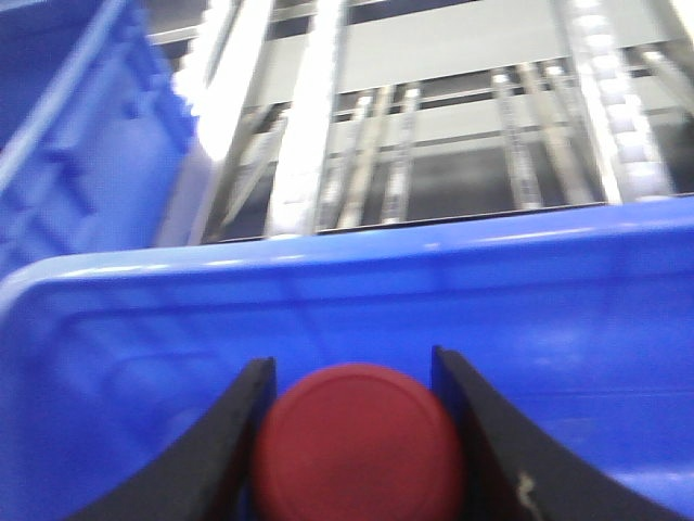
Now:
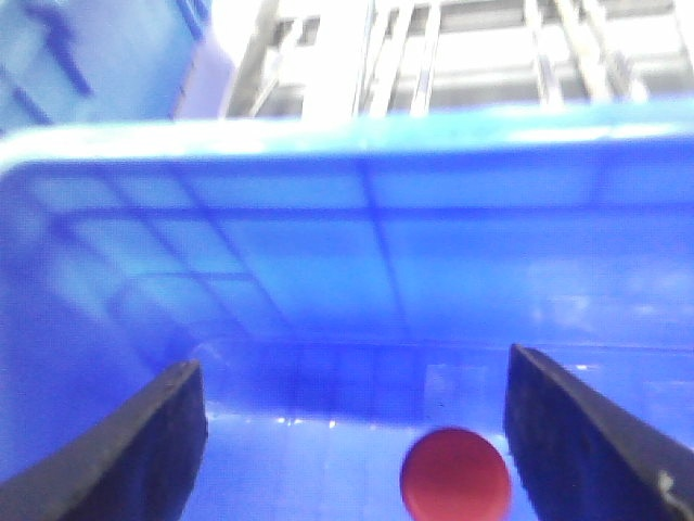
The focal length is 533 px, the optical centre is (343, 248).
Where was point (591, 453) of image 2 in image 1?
on the gripper
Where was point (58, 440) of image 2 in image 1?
[61, 497]
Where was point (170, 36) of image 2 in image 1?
[161, 153]
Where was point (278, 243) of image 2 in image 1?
[231, 329]
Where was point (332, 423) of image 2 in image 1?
hidden
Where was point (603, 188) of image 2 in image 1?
[448, 281]
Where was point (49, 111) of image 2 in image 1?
[58, 229]
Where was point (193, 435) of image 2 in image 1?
on the gripper
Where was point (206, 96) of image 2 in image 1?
[191, 200]
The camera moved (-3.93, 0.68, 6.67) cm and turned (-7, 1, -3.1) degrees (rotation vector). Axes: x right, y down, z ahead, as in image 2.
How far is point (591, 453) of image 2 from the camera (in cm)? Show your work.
Same point in image 1: it moves with the camera, so can't triangulate
Estimated depth: about 8.1 cm
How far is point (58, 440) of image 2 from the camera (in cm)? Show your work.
Same point in image 1: (61, 497)
Lens distortion: small
Without the rotation = (61, 497) rotated by (7, -1, 3.1) degrees = (51, 409)
Parallax in y = 409 - 440 = -31 px
Pixels from centre = 409 - 248 = 161 px
Depth = (focal length * move down - pixels from centre * move ahead) / parallax = (533 * 0.68 - 161 * 6.67) / (-31) = (362.44 - 1073.87) / (-31) = -711.43 / (-31) = 22.9 cm
